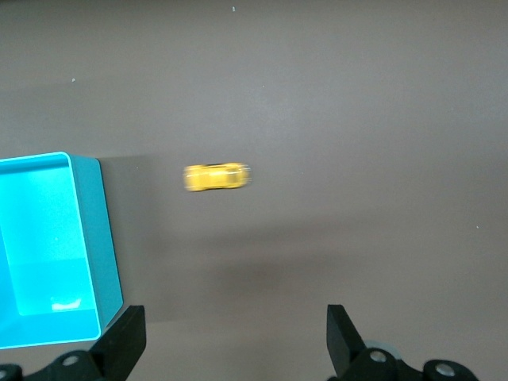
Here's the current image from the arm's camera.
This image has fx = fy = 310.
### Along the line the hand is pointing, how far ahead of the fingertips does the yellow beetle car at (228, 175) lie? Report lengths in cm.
42.1 cm.

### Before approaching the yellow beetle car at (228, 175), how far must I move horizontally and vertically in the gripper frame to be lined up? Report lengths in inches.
Left by 1.7 in, then up by 2.4 in.

